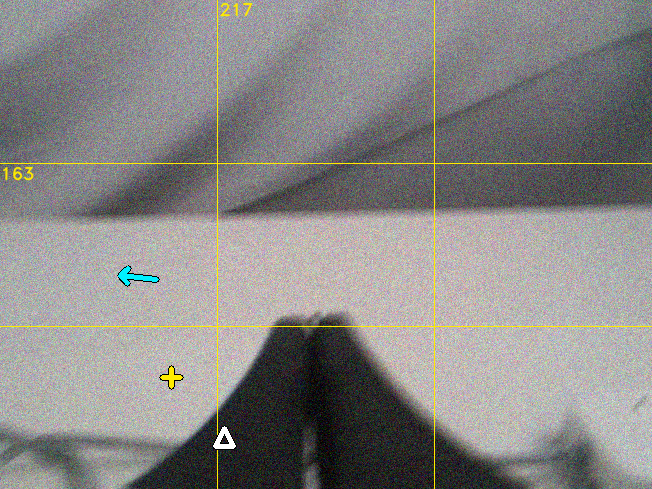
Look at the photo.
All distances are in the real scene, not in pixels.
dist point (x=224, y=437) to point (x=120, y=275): 52.5 centimetres
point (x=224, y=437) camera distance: 7.6 centimetres
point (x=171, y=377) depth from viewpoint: 44.6 centimetres
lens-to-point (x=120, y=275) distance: 57.3 centimetres
